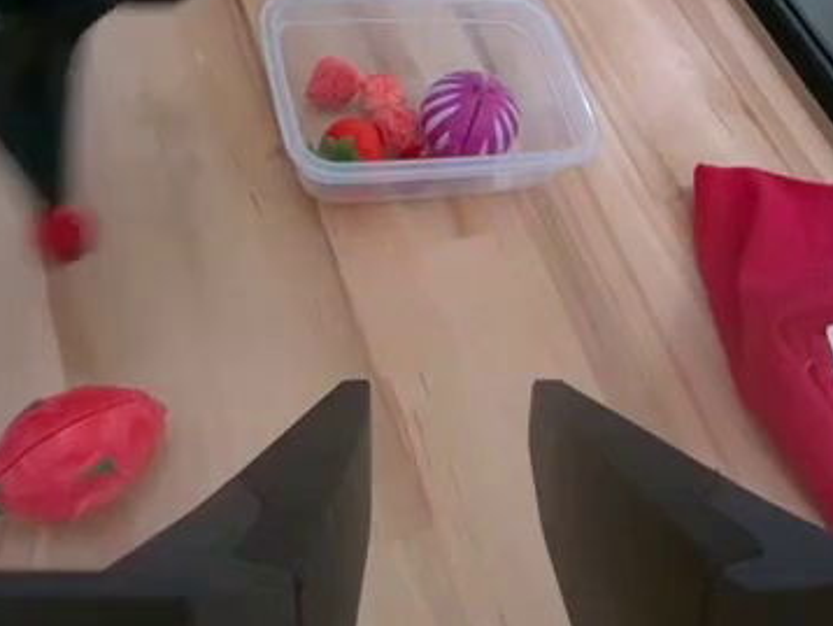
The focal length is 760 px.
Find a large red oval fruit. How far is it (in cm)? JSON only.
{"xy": [82, 440], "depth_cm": 28.1}
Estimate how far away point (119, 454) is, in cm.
28.7
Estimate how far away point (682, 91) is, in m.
0.516
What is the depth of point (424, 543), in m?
0.338
